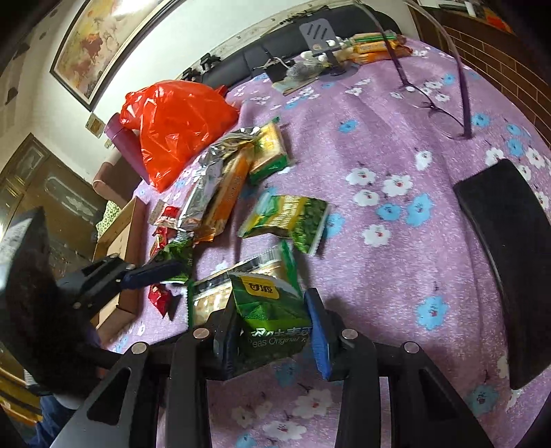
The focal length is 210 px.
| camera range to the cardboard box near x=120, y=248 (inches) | 15.9 |
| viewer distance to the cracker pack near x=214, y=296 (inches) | 6.5 |
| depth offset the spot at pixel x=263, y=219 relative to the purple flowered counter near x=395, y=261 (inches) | 2.0 |
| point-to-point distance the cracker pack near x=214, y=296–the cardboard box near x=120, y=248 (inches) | 15.4 |
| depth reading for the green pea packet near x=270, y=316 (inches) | 3.7 |
